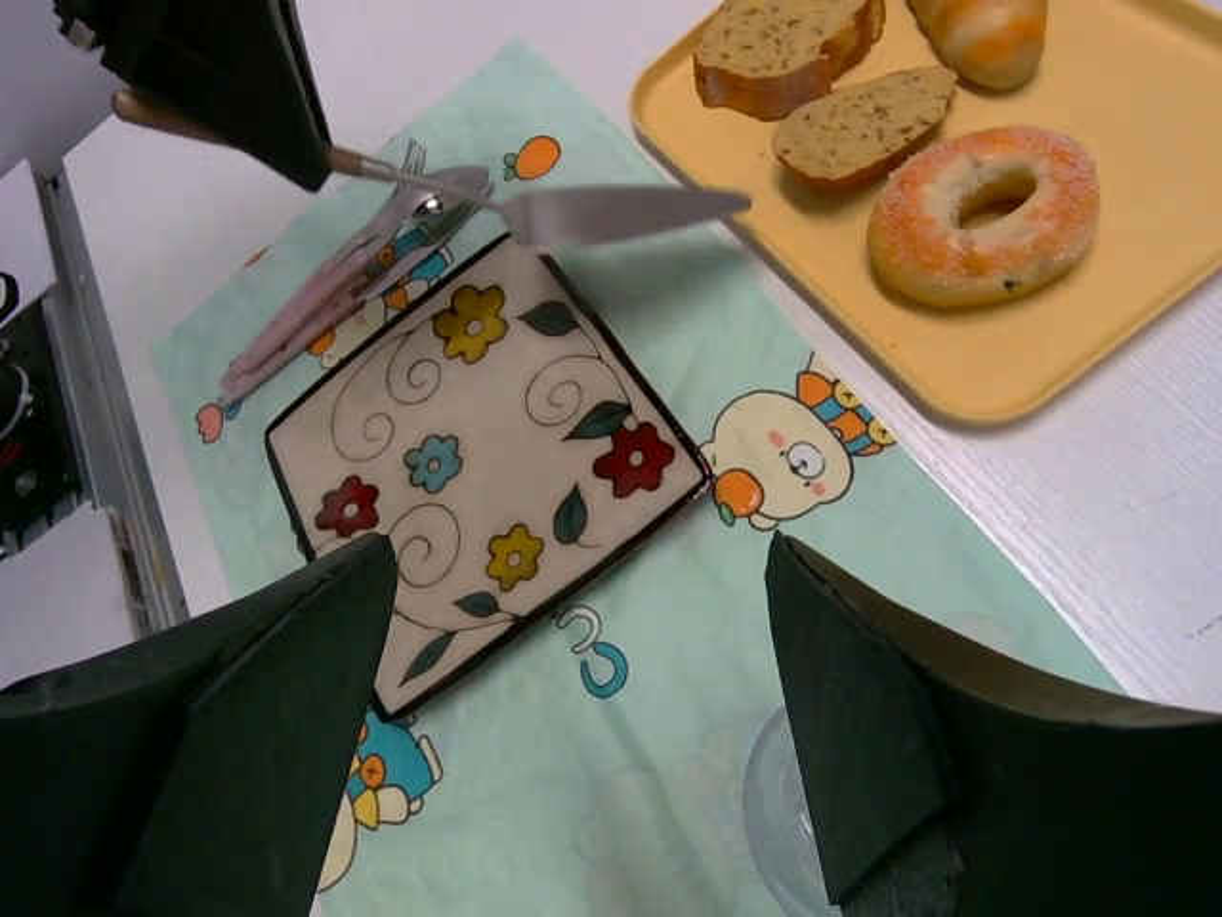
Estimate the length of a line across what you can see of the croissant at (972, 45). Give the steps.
True size: about 5.3 cm
Edges: (932, 45), (1043, 45)
Apparent size = 1043 - 932 = 111 px
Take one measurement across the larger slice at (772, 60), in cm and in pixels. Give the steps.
True size: about 9.1 cm
Edges: (694, 60), (858, 60)
Apparent size = 858 - 694 = 164 px
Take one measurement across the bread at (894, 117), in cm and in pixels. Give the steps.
True size: about 9.3 cm
Edges: (787, 167), (953, 90)
Apparent size = sqrt((953 - 787)^2 + (167 - 90)^2) = 183 px
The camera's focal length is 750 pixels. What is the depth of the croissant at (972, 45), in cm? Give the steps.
Distance from the camera = focal length * true size / apparent size = 750 * 5.3 / 111 = 35.8 cm
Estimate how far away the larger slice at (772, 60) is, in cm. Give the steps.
Distance from the camera = focal length * true size / apparent size = 750 * 9.1 / 164 = 41.6 cm
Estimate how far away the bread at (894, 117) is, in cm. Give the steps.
Distance from the camera = focal length * true size / apparent size = 750 * 9.3 / 183 = 38.1 cm
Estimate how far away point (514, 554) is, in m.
0.39
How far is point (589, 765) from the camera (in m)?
0.35
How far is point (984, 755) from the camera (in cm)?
7.0
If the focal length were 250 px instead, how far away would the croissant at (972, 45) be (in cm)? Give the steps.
Distance from the camera = focal length * true size / apparent size = 250 * 5.3 / 111 = 11.9 cm
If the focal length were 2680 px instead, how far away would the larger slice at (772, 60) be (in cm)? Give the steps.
Distance from the camera = focal length * true size / apparent size = 2680 * 9.1 / 164 = 148.7 cm
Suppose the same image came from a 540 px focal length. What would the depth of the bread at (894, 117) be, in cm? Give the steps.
Distance from the camera = focal length * true size / apparent size = 540 * 9.3 / 183 = 27.4 cm
